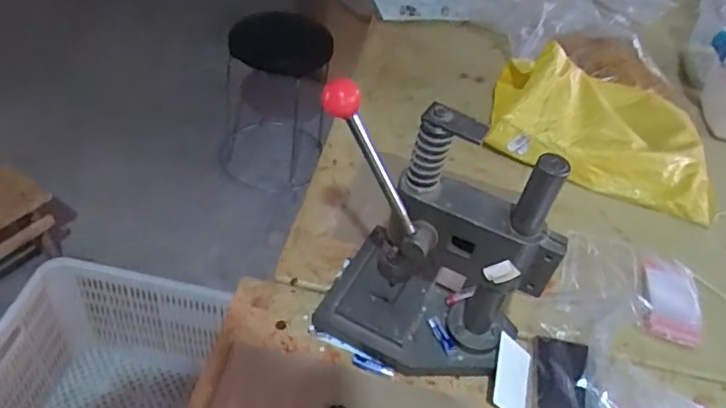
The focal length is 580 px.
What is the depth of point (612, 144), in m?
0.936
